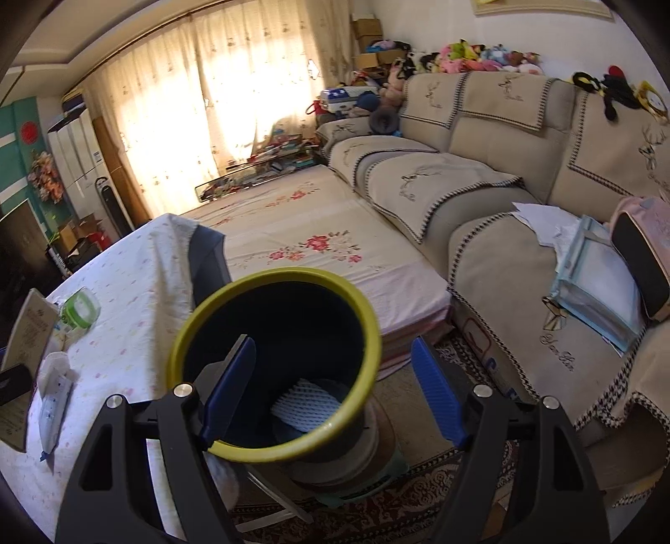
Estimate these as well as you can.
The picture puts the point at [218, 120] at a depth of 213 centimetres.
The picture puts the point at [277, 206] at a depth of 172 centimetres.
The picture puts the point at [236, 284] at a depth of 32 centimetres.
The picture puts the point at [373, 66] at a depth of 174 centimetres.
